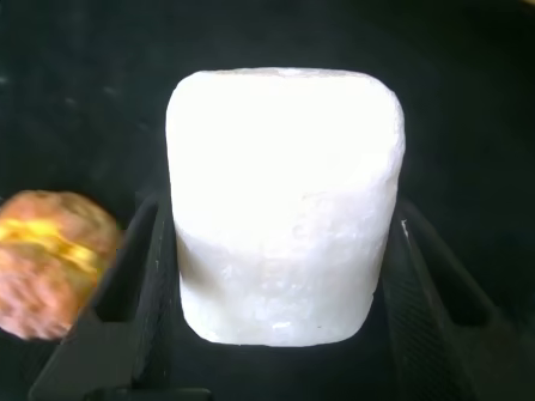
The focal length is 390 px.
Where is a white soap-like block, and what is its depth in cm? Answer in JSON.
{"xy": [286, 135], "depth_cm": 9.7}
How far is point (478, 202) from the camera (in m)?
0.176
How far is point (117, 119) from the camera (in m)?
0.203
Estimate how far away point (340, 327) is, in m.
0.130
